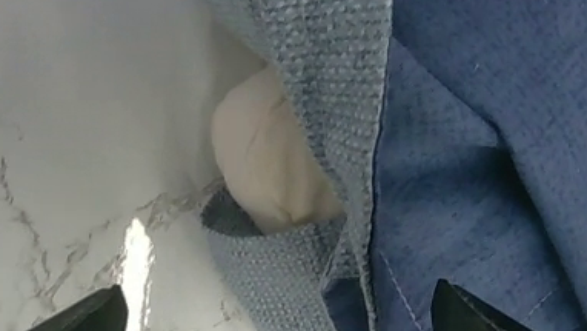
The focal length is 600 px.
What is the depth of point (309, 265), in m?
0.20
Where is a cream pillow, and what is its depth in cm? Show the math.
Pixel: (261, 154)
Opposite edges: (232, 89), (298, 225)
Size in the image = √((298 − 232)² + (225 − 89)²) = 151 px
Real size ≈ 5.0 cm
Distance = focal length × real size / size in the image = 600 × 5.0 / 151 = 19.9 cm
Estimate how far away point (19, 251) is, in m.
0.21
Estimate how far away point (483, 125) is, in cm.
14.9
